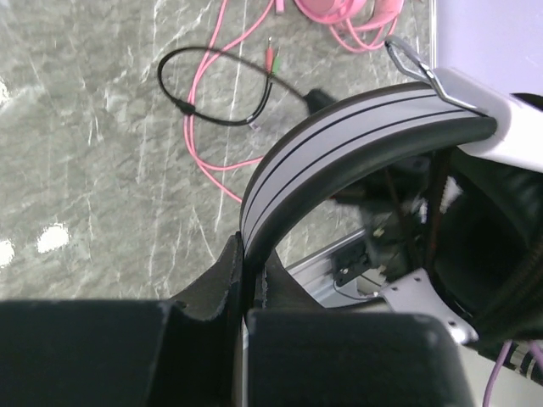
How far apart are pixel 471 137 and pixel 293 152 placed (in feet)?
0.167

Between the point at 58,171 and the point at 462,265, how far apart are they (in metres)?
0.360

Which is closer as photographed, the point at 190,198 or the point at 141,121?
the point at 141,121

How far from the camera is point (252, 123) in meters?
0.445

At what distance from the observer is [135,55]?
351mm

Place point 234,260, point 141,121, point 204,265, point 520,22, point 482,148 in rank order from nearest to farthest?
point 482,148, point 234,260, point 141,121, point 204,265, point 520,22

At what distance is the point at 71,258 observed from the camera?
1.165 feet

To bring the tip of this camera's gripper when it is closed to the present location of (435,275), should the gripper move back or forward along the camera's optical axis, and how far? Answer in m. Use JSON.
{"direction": "forward", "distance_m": 0.042}

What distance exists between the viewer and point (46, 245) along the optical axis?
0.339 meters

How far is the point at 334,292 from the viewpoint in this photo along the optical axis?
606mm

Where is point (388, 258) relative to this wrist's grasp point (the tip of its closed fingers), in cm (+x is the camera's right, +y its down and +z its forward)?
(12.4, 3.5, 18.4)

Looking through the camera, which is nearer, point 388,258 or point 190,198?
point 388,258

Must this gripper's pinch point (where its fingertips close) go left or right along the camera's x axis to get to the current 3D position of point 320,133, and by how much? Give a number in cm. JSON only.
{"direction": "right", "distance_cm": 2.2}

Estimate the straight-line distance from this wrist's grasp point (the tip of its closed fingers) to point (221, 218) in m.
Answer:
0.304

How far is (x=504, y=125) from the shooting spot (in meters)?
0.091

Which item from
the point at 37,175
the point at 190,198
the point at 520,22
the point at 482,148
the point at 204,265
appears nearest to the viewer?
the point at 482,148

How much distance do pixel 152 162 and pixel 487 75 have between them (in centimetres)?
63.9

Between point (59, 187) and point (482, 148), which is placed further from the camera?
point (59, 187)

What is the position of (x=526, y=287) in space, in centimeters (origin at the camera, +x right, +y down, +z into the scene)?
(11.6, 3.7, 14.9)

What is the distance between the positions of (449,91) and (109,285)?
1.286ft

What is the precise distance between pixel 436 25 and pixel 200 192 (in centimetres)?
55.9

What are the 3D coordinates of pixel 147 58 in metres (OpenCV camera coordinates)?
(-0.134, -0.159, 0.358)

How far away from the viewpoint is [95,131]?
34.4 centimetres

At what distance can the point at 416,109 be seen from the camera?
9.8 cm

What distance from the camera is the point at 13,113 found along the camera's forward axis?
0.998 ft

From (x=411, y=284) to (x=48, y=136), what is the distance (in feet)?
1.137

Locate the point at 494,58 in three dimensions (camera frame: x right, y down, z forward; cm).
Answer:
(41.8, -27.4, 61.4)
